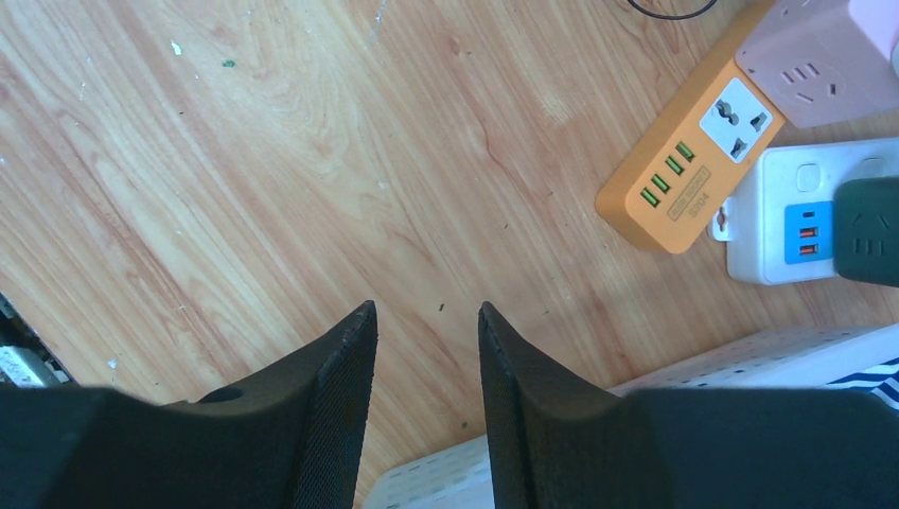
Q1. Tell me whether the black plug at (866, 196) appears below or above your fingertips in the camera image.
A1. above

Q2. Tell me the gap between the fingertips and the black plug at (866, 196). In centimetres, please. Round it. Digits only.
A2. 25

